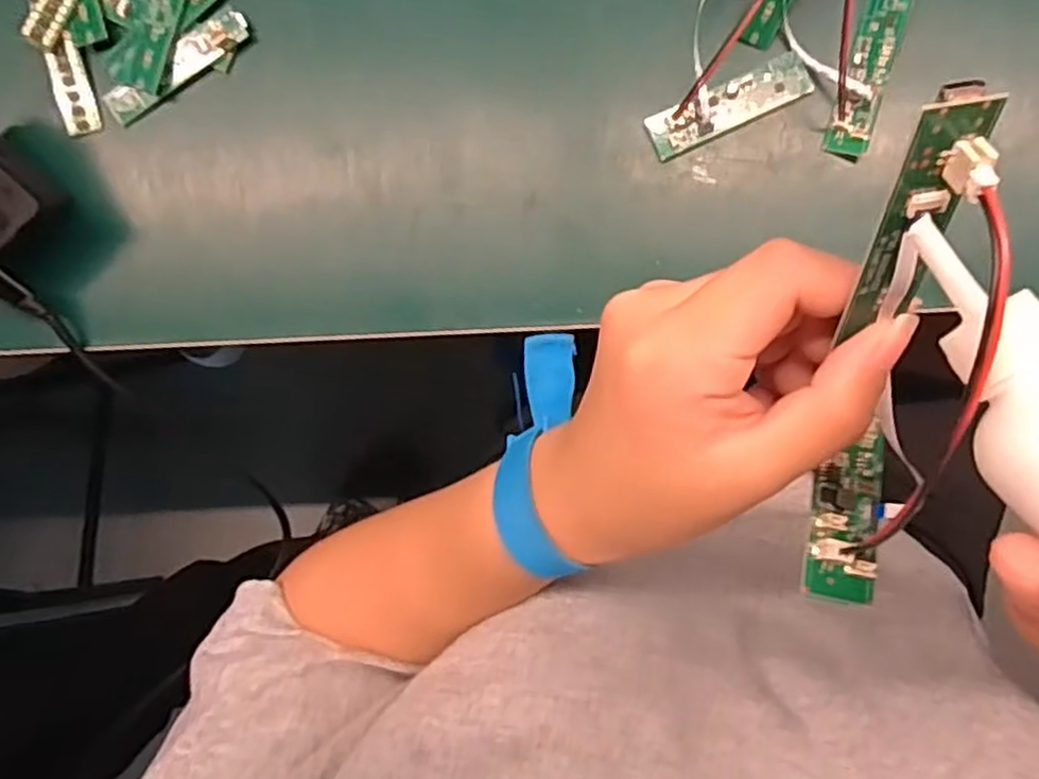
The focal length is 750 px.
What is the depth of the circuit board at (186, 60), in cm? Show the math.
Endpoints: (107, 110), (248, 21)
True span ≈ 8.7 cm
Span in pixels = √((248 - 107)² + (110 - 21)²) = 167 px
Distance = focal length × true span / span in pixels = 750 × 8.7 / 167 = 39.1 cm
